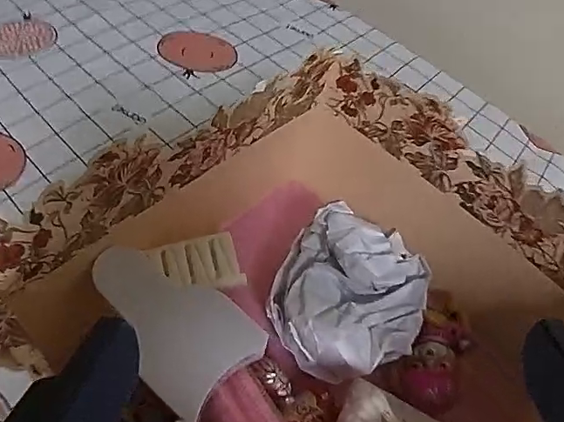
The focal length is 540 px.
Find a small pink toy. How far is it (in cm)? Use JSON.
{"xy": [431, 369], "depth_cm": 28.4}
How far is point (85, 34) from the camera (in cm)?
43.3
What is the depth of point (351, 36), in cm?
54.4
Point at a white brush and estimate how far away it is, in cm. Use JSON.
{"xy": [191, 321], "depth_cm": 22.0}
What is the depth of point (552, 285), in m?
0.288
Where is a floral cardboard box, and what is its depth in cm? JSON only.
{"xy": [400, 125], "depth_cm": 30.6}
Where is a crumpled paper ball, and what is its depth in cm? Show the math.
Position in the image: (352, 291)
Edge pixels: (309, 374), (389, 231)
Size in the image = √((389 − 309)² + (374 − 231)²) = 164 px
True size ≈ 8.7 cm
Distance from the camera = focal length × true size ÷ size in the image = 540 × 8.7 ÷ 164 = 28.6 cm
